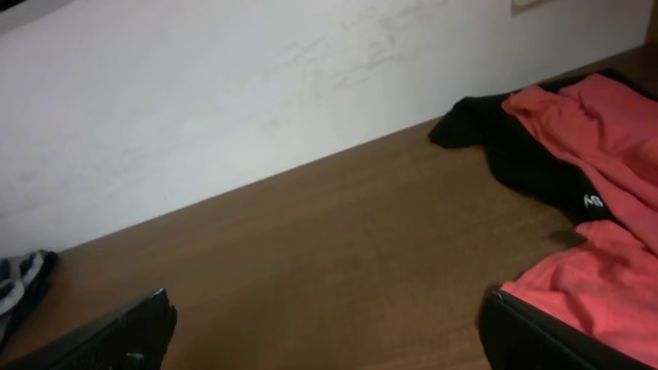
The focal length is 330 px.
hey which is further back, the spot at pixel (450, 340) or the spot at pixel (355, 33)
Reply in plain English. Of the spot at pixel (450, 340) and the spot at pixel (355, 33), the camera is farther from the spot at pixel (355, 33).
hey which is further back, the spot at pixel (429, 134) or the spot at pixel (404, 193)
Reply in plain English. Of the spot at pixel (429, 134) and the spot at pixel (404, 193), the camera is farther from the spot at pixel (429, 134).
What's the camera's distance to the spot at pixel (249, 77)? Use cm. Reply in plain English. The distance from the camera to the spot at pixel (249, 77) is 53.5cm.
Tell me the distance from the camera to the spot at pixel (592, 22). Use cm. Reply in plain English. The spot at pixel (592, 22) lies at roughly 53.4cm from the camera.
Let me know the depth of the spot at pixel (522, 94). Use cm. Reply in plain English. The z-distance from the camera to the spot at pixel (522, 94) is 48.6cm.
